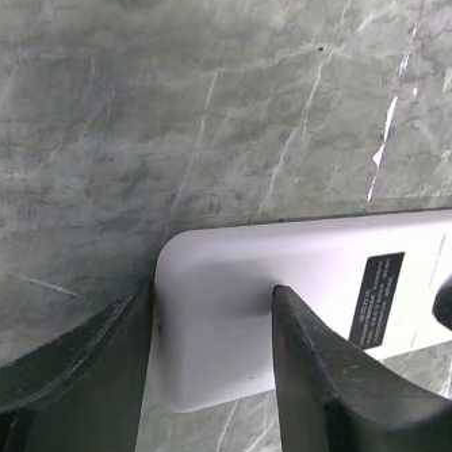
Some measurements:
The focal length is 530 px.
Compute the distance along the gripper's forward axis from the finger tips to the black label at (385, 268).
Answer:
Approximately 1.9 centimeters
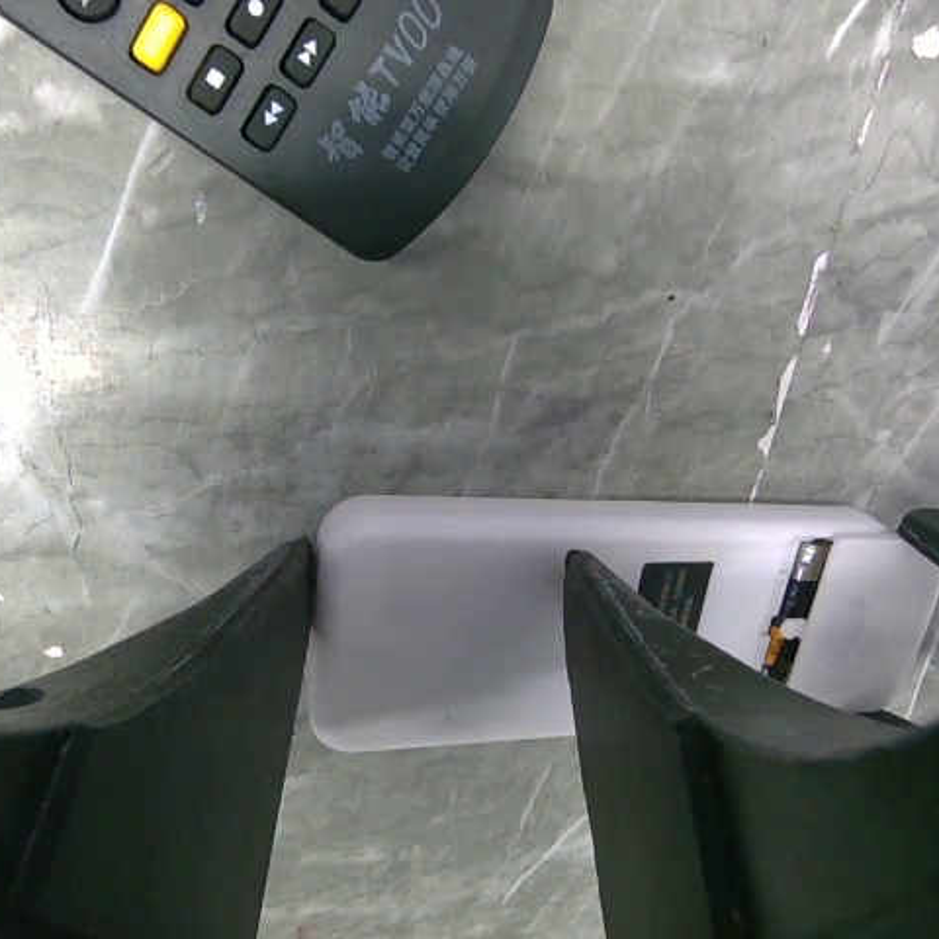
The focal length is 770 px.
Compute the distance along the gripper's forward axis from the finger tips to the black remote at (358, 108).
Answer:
Approximately 2.3 centimeters
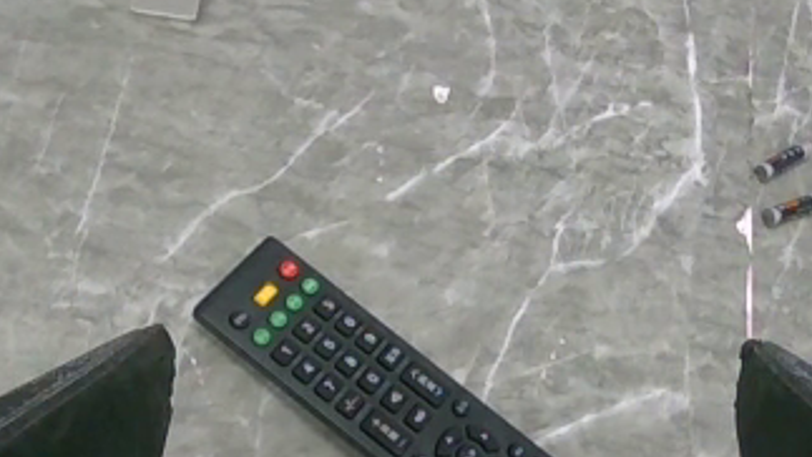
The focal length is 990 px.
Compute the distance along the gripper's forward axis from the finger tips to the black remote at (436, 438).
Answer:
Approximately 10.5 centimeters
